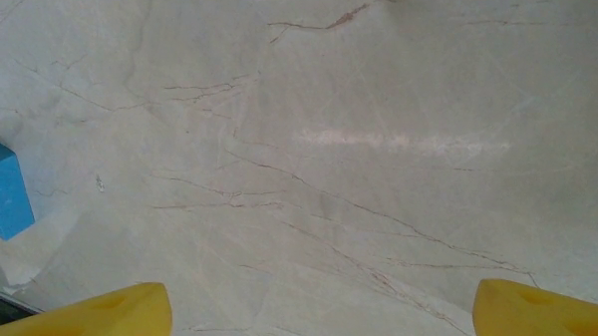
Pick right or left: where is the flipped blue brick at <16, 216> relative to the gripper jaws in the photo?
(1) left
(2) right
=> 1
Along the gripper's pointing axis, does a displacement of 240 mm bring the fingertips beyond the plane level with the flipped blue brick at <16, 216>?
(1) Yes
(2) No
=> 1
